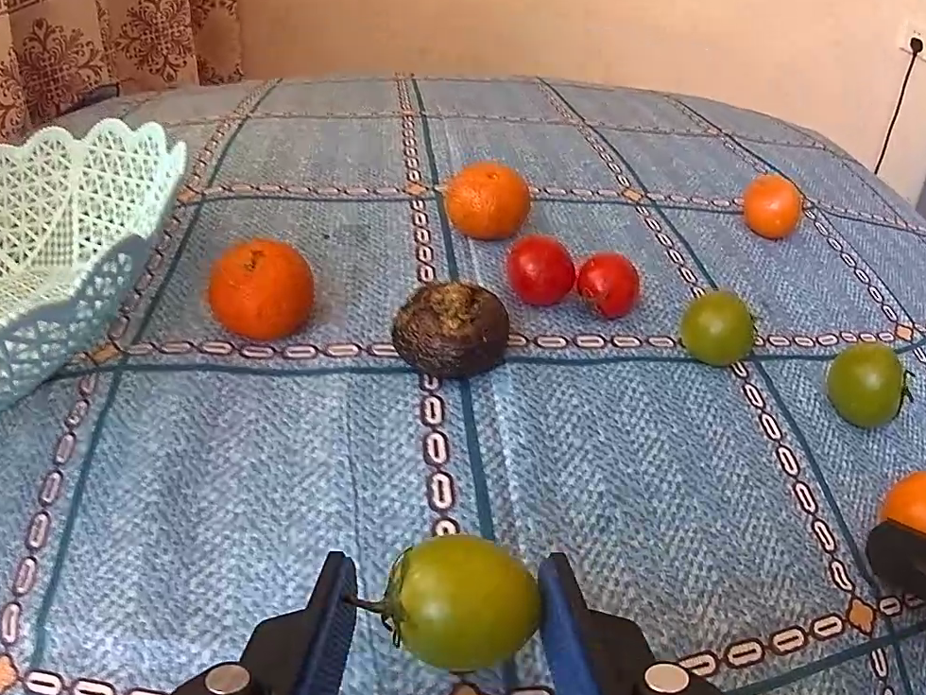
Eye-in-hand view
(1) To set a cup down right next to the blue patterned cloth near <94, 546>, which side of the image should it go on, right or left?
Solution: left
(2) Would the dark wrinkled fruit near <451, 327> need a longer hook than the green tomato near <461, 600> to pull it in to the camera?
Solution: yes
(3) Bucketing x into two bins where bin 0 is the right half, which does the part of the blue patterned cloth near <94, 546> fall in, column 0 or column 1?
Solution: column 1
